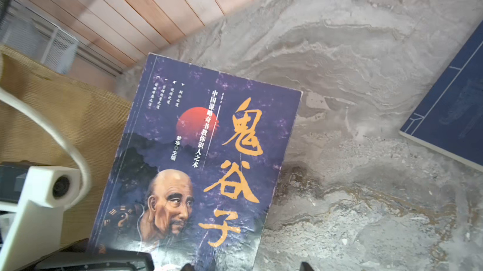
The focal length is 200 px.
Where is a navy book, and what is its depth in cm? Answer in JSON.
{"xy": [476, 118], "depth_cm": 16.7}
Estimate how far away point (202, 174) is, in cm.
16.3
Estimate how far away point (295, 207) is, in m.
0.244
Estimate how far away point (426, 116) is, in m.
0.187
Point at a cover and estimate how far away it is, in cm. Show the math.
Pixel: (187, 200)
Opposite edges: (111, 171), (266, 214)
Size in the image = √((266 − 111)² + (214 − 171)²) = 161 px
True size ≈ 13.5 cm
Distance from the camera = focal length × true size / size in the image = 200 × 13.5 / 161 = 16.8 cm
